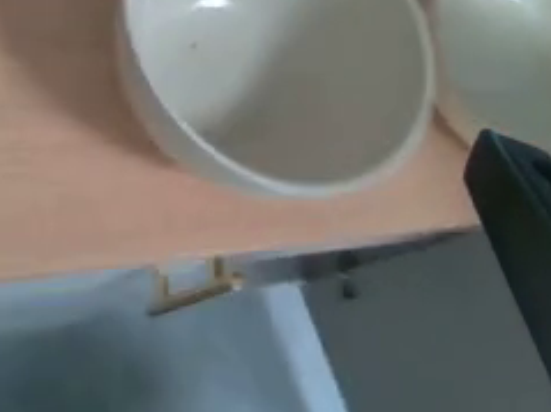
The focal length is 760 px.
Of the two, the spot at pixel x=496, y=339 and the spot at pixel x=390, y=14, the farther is the spot at pixel x=496, y=339.
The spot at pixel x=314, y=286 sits 117.2 cm from the camera.
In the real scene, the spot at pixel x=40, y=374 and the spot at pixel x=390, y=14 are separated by 82.1 cm, point to point.
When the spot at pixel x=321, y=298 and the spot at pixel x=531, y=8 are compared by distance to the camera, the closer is the spot at pixel x=531, y=8.
